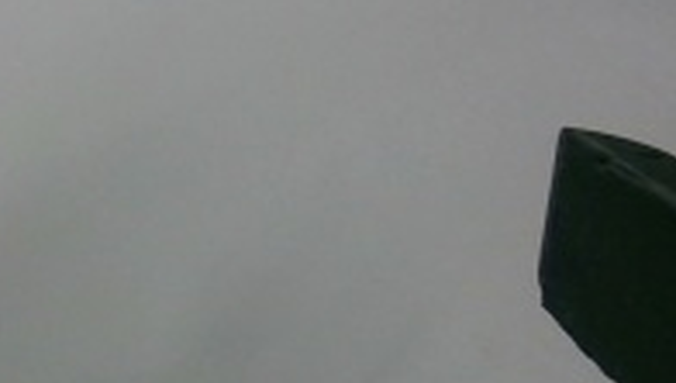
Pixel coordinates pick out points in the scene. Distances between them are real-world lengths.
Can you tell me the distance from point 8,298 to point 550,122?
185 mm

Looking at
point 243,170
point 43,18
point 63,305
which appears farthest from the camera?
point 43,18

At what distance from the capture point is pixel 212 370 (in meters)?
0.208

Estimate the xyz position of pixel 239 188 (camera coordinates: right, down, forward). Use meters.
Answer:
(-0.032, -0.001, 0.241)

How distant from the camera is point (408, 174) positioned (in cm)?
25.1

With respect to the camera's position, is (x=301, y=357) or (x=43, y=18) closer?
(x=301, y=357)

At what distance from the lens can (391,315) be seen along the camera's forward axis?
0.731 feet

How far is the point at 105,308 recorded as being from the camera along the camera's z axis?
8.41 inches

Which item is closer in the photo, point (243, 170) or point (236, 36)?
point (243, 170)

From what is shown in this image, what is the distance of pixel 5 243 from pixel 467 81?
16.7 cm

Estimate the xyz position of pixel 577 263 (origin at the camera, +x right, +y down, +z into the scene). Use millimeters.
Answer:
(29, 9, 101)

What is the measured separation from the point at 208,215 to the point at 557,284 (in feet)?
0.479

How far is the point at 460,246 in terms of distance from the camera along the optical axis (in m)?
0.238

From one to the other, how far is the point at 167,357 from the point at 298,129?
89 mm

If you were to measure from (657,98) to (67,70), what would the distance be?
0.683 ft

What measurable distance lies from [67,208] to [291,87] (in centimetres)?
8.9

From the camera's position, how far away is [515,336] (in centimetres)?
22.4

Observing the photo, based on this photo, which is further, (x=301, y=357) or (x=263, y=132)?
(x=263, y=132)

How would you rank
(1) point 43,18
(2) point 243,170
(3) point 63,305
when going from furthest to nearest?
(1) point 43,18, (2) point 243,170, (3) point 63,305

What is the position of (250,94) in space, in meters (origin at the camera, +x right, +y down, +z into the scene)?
(-0.031, -0.034, 0.263)

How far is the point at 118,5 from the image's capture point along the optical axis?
28.2 centimetres

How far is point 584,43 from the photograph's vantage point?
0.291 meters

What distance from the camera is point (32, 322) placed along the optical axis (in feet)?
0.684
